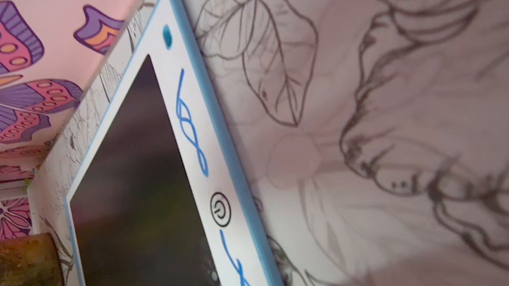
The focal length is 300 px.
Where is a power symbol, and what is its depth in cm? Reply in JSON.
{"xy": [219, 209], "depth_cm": 12.2}
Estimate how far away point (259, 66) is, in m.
0.103
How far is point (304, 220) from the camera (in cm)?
9.5
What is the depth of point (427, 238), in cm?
6.9
